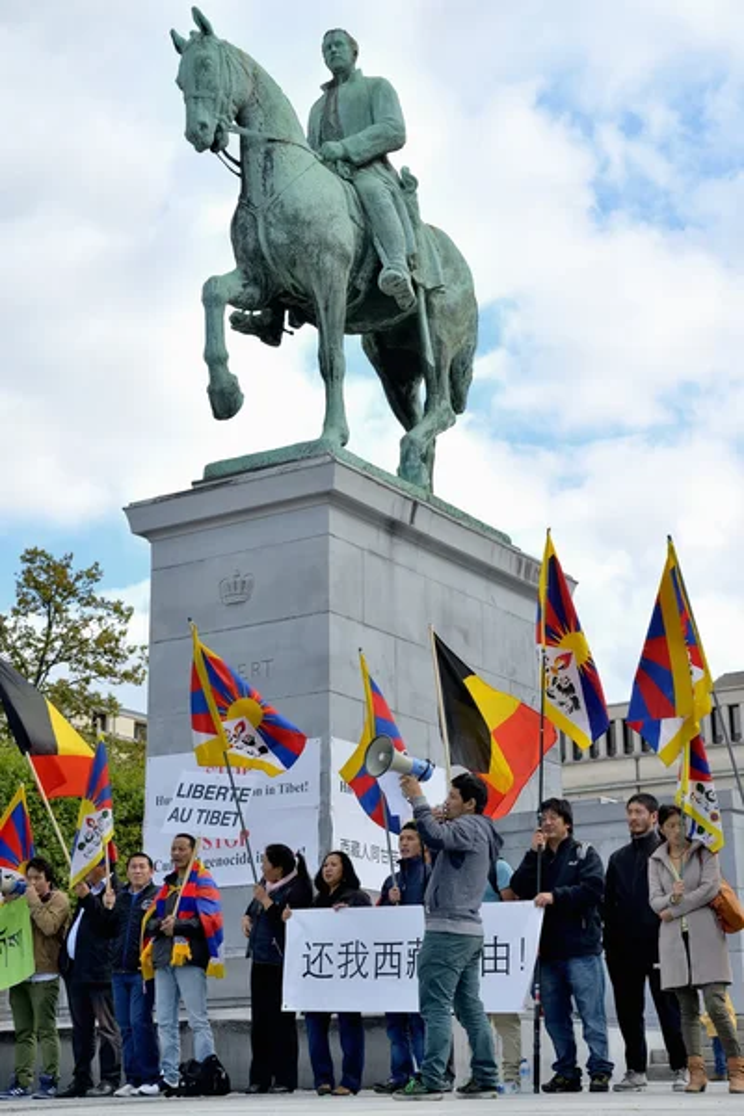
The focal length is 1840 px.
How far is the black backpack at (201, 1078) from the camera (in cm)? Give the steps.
Opposite edges: (178, 1080), (229, 1079)
Physical span ≈ 34.2 cm
Span in the image = √((229 − 178)² + (1080 − 1079)²) = 51 px
Depth = focal length × physical span ÷ span in the image = 1840 × 34.2 ÷ 51 = 1233.9 cm
